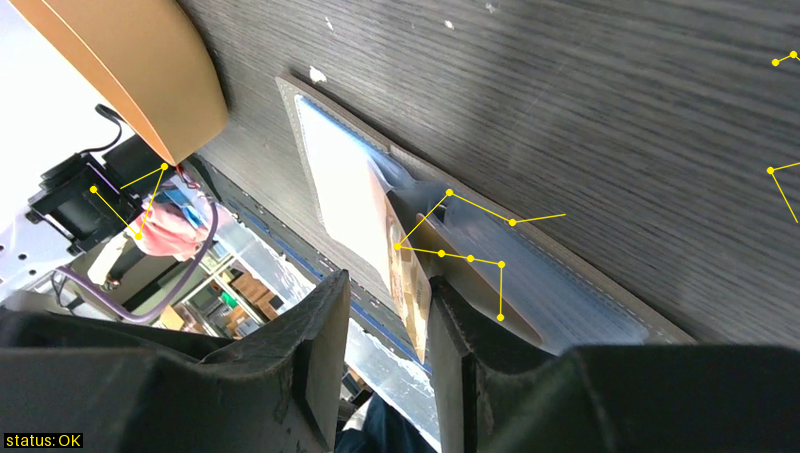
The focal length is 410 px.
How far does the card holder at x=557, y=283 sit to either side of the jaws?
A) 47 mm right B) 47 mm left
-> A
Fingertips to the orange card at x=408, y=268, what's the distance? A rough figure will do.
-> 10 mm
